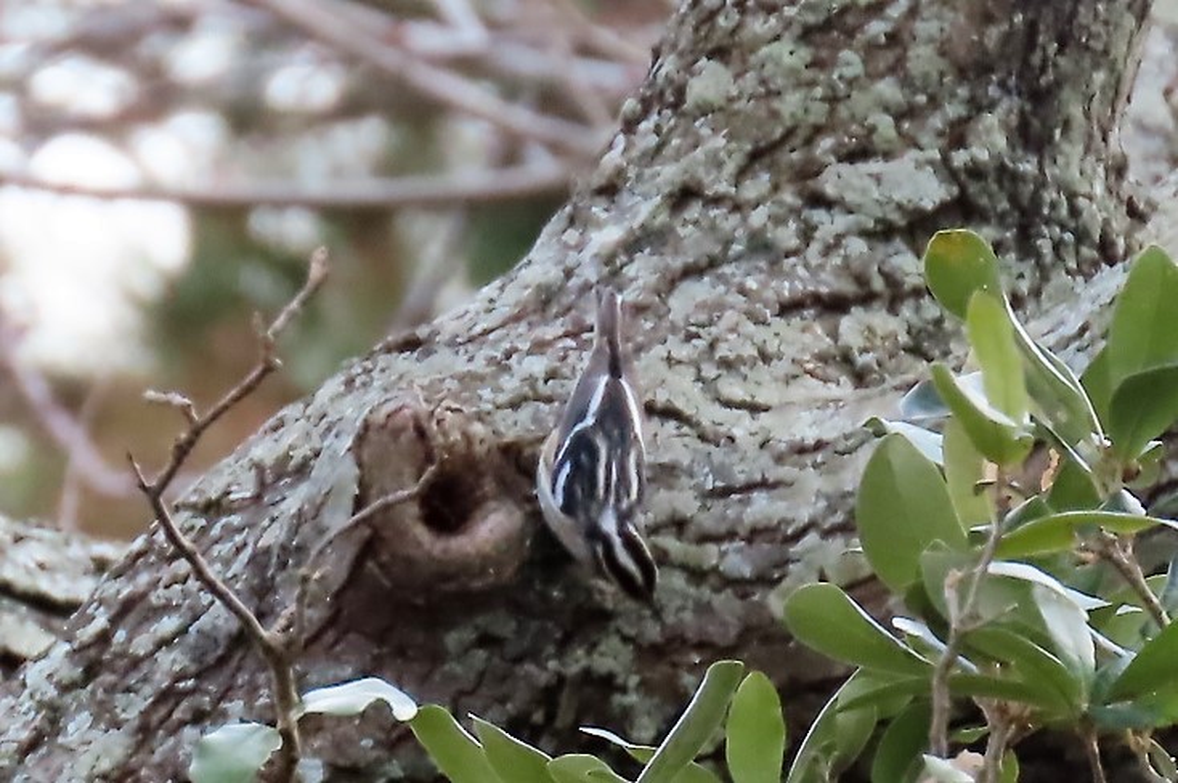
The span of the green leaf near (902, 511) from edge to edge is 4.0 cm.
The span of the bare twig near (962, 628) along its longest direction is 10.7 cm.
In the real scene, the green leaf near (902, 511) and the bare twig near (962, 628) are separated by 7.6 cm, point to point.
Along its longest axis, the green leaf near (902, 511) measures 6.1 cm.
